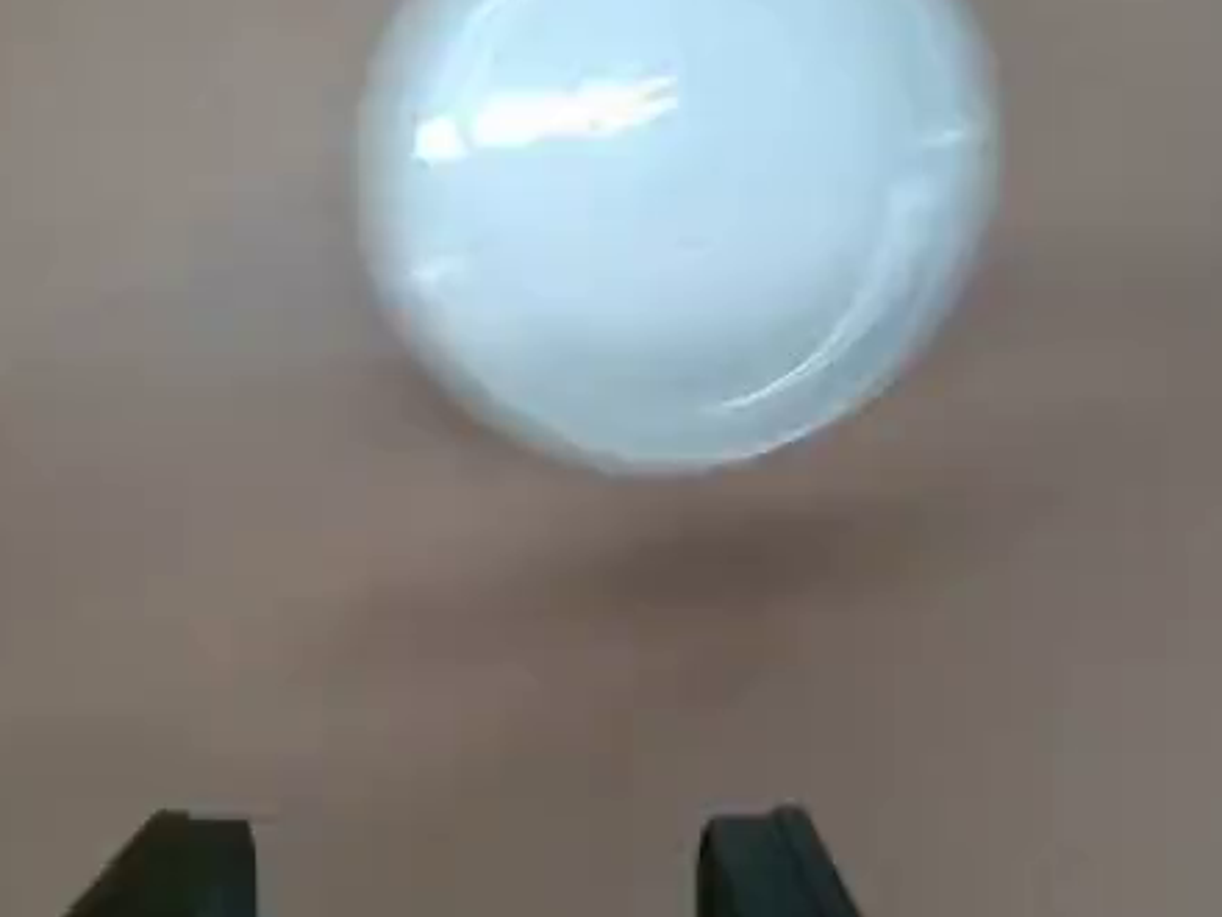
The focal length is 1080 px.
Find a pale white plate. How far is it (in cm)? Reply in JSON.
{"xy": [676, 123], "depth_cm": 34.3}
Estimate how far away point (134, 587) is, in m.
0.387
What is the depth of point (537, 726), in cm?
39.6
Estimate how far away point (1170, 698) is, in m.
0.386
